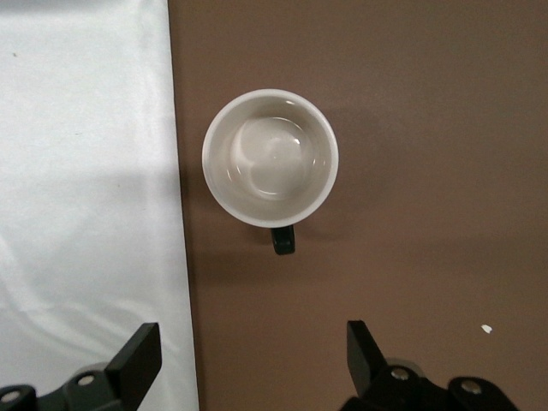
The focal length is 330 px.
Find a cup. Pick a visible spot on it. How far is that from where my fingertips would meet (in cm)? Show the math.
Where the fingertips would meet: at (254, 327), depth ≈ 16.4 cm
Cup: at (271, 151), depth ≈ 31.3 cm
Forward = object depth - fingertip depth = 31.3 - 16.4 = 14.9 cm
Right of the fingertips ≈ 0.6 cm
Down from the fingertips ≈ -11.1 cm
Total distance = √(forward² + right² + down²) = √(14.9² + 0.6² + (-11.1)²) = 18.6 cm
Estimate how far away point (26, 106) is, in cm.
31.5
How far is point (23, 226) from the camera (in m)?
0.338
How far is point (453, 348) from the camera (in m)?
0.342
